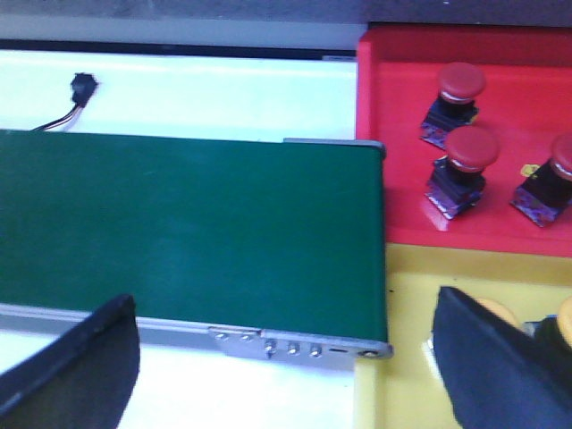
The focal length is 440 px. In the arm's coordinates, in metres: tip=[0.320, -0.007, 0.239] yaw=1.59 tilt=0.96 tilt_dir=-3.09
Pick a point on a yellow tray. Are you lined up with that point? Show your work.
Yellow tray: pixel (399, 393)
Where the gripper would land, going straight down: (310, 421)
Gap right in the image ≈ 0.062 m
Gap up in the image ≈ 0.026 m
Image right, in the arm's axes = (cos(yaw), sin(yaw)) = (cos(1.59), sin(1.59)) = (-0.019, 1.000)
Image up, in the arm's axes = (-sin(yaw), cos(yaw)) = (-1.000, -0.019)
Move = gap right · image right + gap up · image up = 0.062 · (-0.019, 1.000) + 0.026 · (-1.000, -0.019) = (-0.027, 0.062) m
Target = tip + move = (0.320, -0.007) + (-0.027, 0.062) = (0.293, 0.055) m
Distance to move = √((-0.027)² + 0.062²) = 0.068 m
Lined up (within 0.02 m)? 0.068 ≥ 0.02, so no
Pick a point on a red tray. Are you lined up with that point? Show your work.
Red tray: pixel (525, 103)
Where the gripper would land, going straight down: (310, 421)
Gap right in the image ≈ 0.224 m
Gap up in the image ≈ 0.288 m
Image right, in the arm's axes = (cos(yaw), sin(yaw)) = (cos(1.59), sin(1.59)) = (-0.019, 1.000)
Image up, in the arm's axes = (-sin(yaw), cos(yaw)) = (-1.000, -0.019)
Move = gap right · image right + gap up · image up = 0.224 · (-0.019, 1.000) + 0.288 · (-1.000, -0.019) = (-0.292, 0.219) m
Target = tip + move = (0.320, -0.007) + (-0.292, 0.219) = (0.028, 0.212) m
Distance to move = √((-0.292)² + 0.219²) = 0.365 m
Lined up (within 0.02 m)? 0.365 ≥ 0.02, so no
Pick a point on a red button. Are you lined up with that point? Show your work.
Red button: pixel (461, 79)
Where the gripper would land, going straight down: (310, 421)
Gap right in the image ≈ 0.134 m
Gap up in the image ≈ 0.243 m
Image right, in the arm's axes = (cos(yaw), sin(yaw)) = (cos(1.59), sin(1.59)) = (-0.019, 1.000)
Image up, in the arm's axes = (-sin(yaw), cos(yaw)) = (-1.000, -0.019)
Move = gap right · image right + gap up · image up = 0.134 · (-0.019, 1.000) + 0.243 · (-1.000, -0.019) = (-0.246, 0.129) m
Target = tip + move = (0.320, -0.007) + (-0.246, 0.129) = (0.074, 0.122) m
Distance to move = √((-0.246)² + 0.129²) = 0.278 m
Lined up (within 0.02 m)? 0.278 ≥ 0.02, so no
